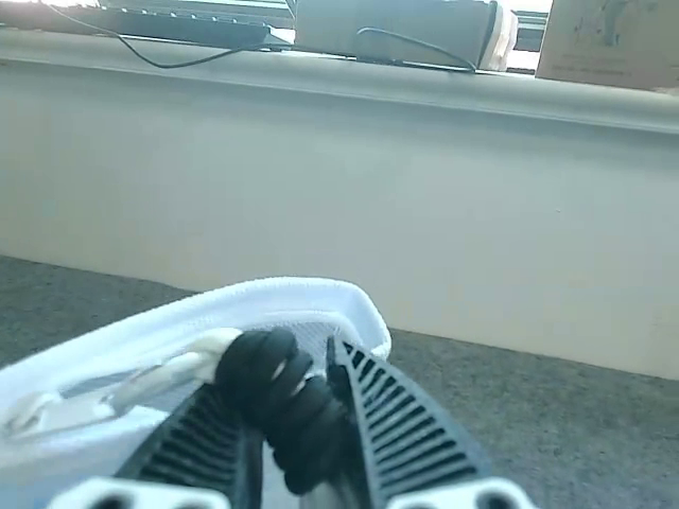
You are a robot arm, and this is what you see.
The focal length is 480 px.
In this image, the depth of pixel x=556, y=414 is roughly 49.9 centimetres.
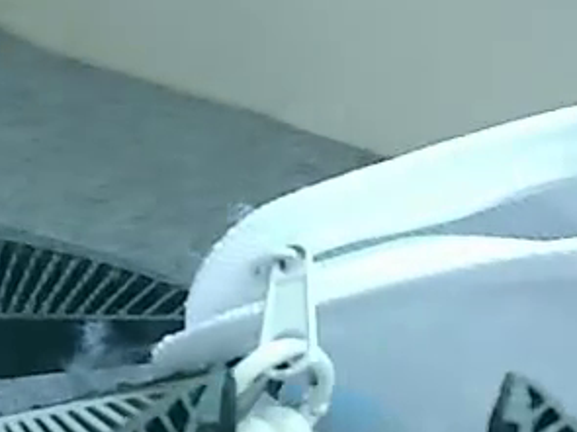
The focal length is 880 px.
In this image, the depth of pixel x=460, y=83 is roughly 54.3 centimetres.
